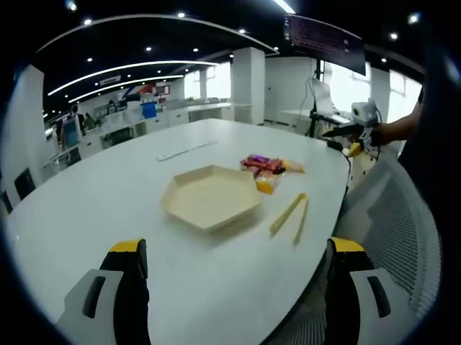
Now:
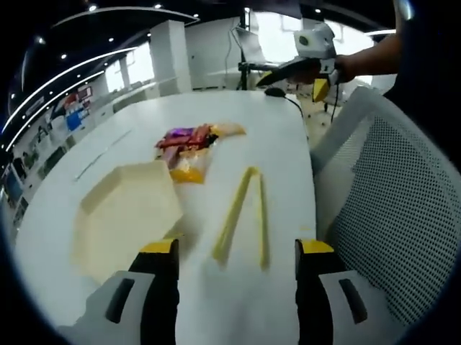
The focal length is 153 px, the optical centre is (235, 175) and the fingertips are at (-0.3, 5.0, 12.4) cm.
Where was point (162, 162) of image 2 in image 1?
[249, 173]
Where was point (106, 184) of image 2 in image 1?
[200, 173]
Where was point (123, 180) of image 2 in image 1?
[213, 175]
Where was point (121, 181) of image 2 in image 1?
[211, 175]
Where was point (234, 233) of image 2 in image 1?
[283, 224]
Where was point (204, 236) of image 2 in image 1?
[265, 219]
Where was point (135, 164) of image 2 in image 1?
[228, 168]
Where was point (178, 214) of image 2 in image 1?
[256, 202]
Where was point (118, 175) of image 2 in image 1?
[210, 171]
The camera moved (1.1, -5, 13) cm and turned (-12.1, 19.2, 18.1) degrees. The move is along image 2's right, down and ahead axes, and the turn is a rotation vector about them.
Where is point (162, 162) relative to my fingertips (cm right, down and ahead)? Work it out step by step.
Same point in image 1: (249, 173)
Lens distortion: too large to triangulate
Depth ≈ 21.6 cm
Right of the camera ≈ -11.3 cm
Down from the camera ≈ -1.9 cm
From the fingertips = (right, down, depth) - fingertips = (-11.3, -1.9, 21.6) - (-0.3, 5.0, 12.4) = (-11.0, -6.9, 9.2) cm
Would closing now pinch that exact spot? no
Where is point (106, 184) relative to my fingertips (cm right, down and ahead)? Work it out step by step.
Same point in image 1: (200, 173)
Lens distortion: too large to triangulate
Depth ≈ 20.6 cm
Right of the camera ≈ -23.7 cm
Down from the camera ≈ 1.7 cm
From the fingertips = (right, down, depth) - fingertips = (-23.7, 1.7, 20.6) - (-0.3, 5.0, 12.4) = (-23.4, -3.3, 8.2) cm
Would closing now pinch that exact spot? no
